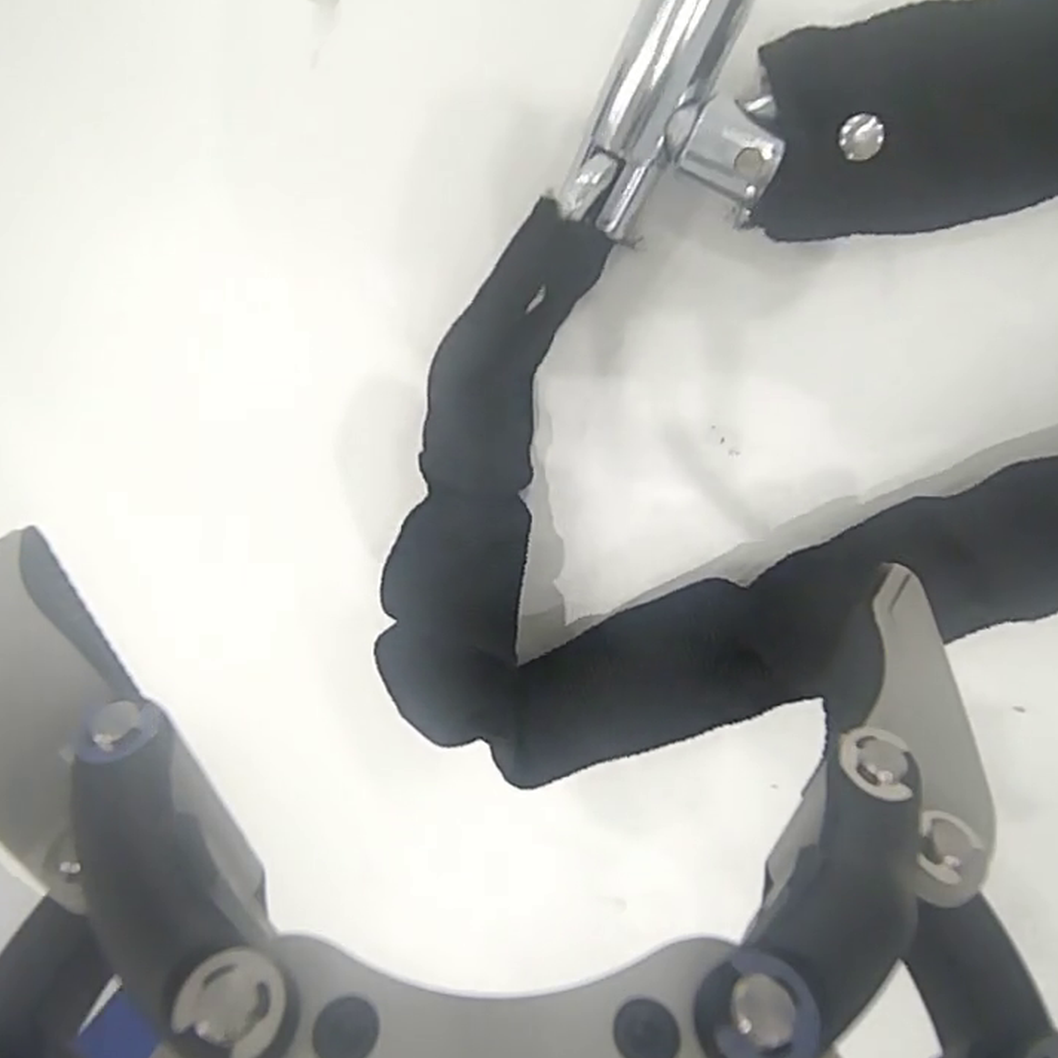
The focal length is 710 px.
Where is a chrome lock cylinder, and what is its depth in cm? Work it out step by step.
Pixel: (676, 88)
Edges: (610, 68), (781, 148)
Size in pixels = sqrt((781 - 610)^2 + (148 - 68)^2) = 189 px
Actual size ≈ 3.6 cm
Depth = focal length * actual size / size in pixels = 710 * 3.6 / 189 = 13.5 cm
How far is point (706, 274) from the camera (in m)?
0.16
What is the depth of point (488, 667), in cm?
18.9
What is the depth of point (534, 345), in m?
0.16
